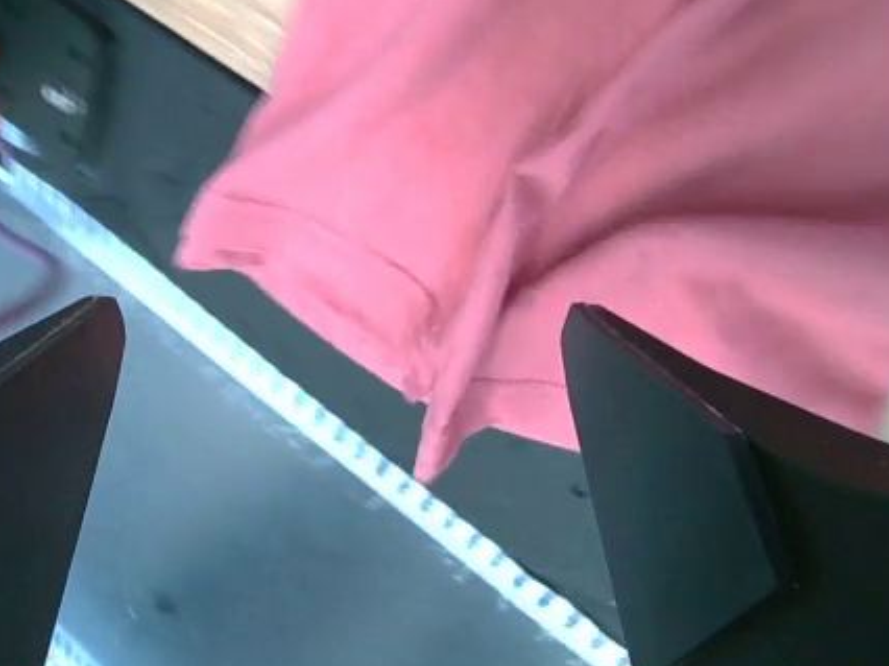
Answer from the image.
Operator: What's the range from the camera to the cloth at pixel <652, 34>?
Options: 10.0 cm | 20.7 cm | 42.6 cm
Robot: 20.7 cm
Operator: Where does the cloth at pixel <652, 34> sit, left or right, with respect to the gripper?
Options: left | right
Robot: right
